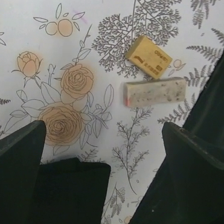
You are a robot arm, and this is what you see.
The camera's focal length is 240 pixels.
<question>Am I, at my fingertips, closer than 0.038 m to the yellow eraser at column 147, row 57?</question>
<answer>No.</answer>
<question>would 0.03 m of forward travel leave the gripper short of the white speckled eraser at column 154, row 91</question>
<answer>Yes.</answer>
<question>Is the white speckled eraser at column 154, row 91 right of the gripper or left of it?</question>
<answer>Easy: right.</answer>
